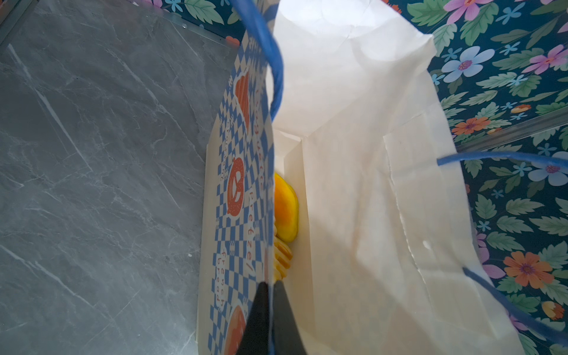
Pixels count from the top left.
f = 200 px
Q1. Depth of the spot at [88, 179] from the viewer?
A1. Somewhere near 27.3 centimetres.

Q2. Camera distance of the spot at [130, 20]?
A2. 35.8 centimetres, roughly.

Q3. Depth comparison between the spot at [339, 108] and the spot at [54, 29]: which is farther?
A3. The spot at [54, 29] is the farther one.

Q4. camera distance: the spot at [458, 73] less than the spot at [179, 282]? (Y/N)
A4. N.

Q5. What is the distance between the camera and the spot at [73, 267]?
A5. Estimated at 24.4 centimetres.

Q6. How far apart are the spot at [458, 73] and the spot at [54, 29] in real space, point to point?
A6. The distance is about 80.1 centimetres.

